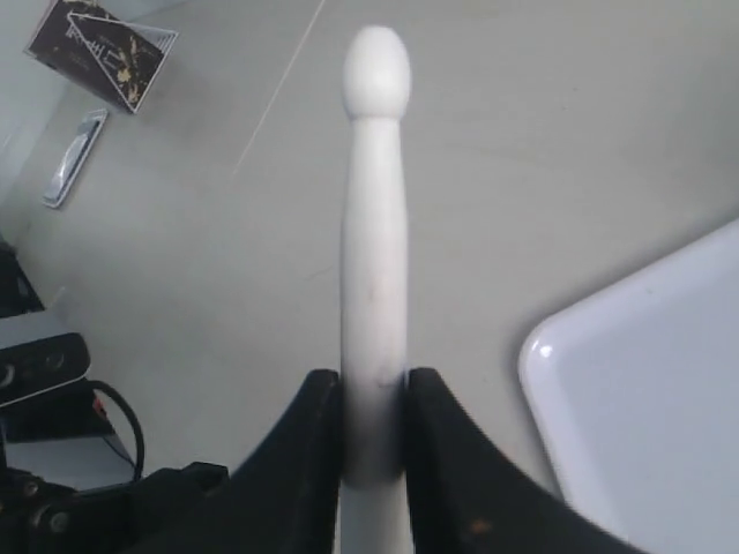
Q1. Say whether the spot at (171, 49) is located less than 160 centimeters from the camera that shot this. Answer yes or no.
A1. yes

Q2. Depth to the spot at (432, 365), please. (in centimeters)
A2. approx. 39.7 centimeters

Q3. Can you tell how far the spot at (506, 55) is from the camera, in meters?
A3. approx. 0.483 meters

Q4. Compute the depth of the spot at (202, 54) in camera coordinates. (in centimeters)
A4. approx. 100.0 centimeters

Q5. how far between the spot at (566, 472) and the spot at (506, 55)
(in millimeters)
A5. approx. 336 millimeters

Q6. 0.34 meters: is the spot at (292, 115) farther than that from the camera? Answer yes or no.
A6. yes

